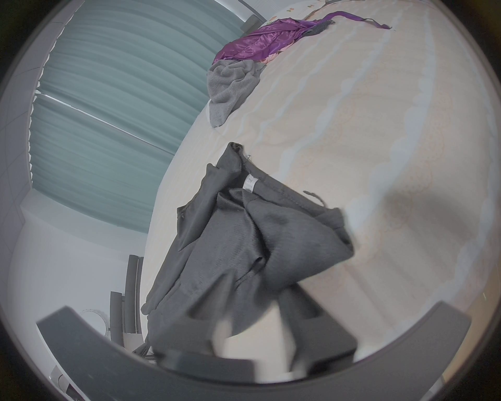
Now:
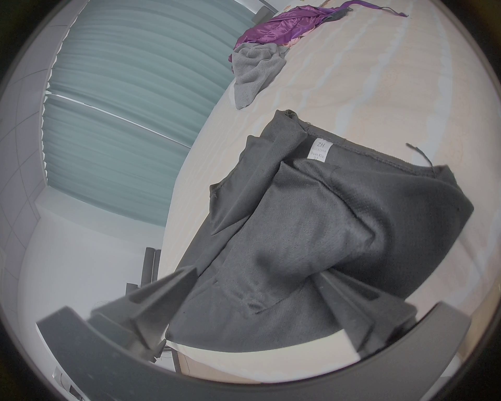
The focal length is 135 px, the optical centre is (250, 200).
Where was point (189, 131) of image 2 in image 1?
[174, 138]
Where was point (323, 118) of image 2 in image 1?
[270, 157]
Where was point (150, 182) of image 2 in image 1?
[134, 188]
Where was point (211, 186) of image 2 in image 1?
[178, 209]
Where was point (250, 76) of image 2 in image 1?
[222, 97]
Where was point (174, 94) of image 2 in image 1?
[161, 101]
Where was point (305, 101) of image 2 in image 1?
[261, 134]
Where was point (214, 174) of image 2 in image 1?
[188, 192]
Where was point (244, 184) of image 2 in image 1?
[204, 213]
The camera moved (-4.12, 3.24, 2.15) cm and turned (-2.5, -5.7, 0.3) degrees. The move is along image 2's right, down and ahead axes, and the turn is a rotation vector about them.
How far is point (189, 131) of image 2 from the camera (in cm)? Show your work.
Same point in image 1: (174, 138)
Lens distortion: too large to triangulate
Depth: about 138.0 cm
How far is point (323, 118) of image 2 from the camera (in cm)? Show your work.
Same point in image 1: (270, 157)
Lens distortion: too large to triangulate
Depth: about 11.9 cm
